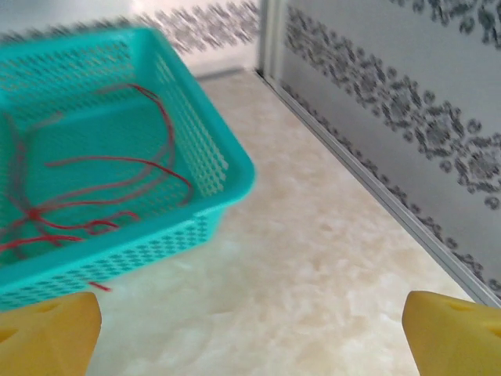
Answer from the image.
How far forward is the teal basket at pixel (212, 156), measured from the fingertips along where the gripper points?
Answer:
Roughly 22.1 centimetres
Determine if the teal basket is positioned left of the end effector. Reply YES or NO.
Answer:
YES
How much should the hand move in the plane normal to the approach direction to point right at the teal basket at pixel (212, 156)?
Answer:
Left: 3.7 centimetres, down: 2.9 centimetres
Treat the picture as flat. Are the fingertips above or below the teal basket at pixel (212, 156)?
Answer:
Below
